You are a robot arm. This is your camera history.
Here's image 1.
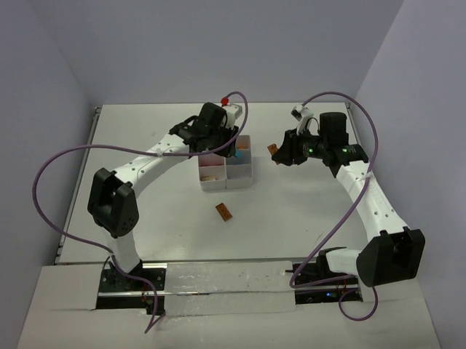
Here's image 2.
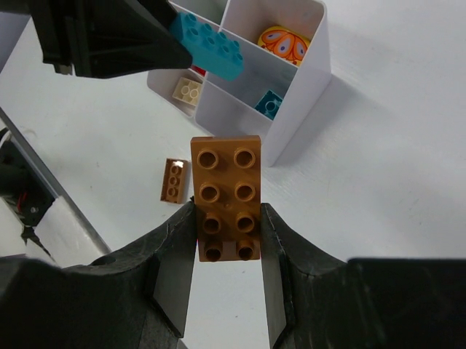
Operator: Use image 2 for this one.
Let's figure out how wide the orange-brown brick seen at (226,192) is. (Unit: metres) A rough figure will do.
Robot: Maybe 0.03 m.
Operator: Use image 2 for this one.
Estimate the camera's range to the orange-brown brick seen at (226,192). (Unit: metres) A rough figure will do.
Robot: Approximately 0.13 m.
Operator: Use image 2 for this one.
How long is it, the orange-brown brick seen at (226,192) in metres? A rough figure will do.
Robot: 0.06 m or so.
